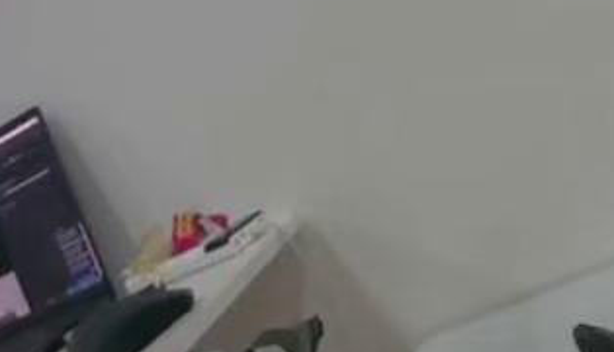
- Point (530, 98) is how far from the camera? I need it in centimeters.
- 64.8 cm
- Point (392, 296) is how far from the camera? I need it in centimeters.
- 76.1 cm
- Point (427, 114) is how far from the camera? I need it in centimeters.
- 69.1 cm
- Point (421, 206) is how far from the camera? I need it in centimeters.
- 72.0 cm
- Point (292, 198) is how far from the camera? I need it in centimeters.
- 77.1 cm
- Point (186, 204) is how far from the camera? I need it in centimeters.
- 81.9 cm
